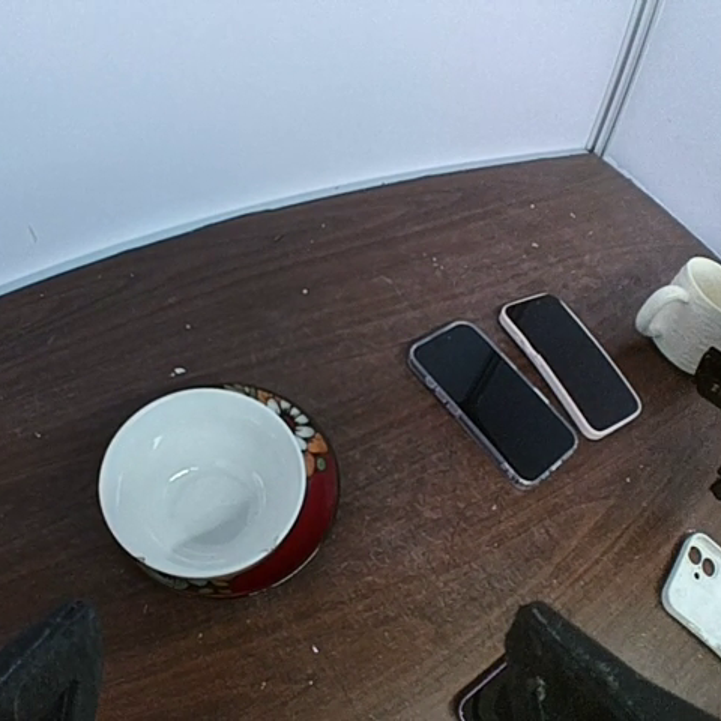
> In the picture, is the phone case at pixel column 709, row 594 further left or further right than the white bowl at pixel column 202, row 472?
right
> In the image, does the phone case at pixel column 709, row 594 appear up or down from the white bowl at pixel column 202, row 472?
down
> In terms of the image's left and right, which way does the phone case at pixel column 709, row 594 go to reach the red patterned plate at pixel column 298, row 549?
left
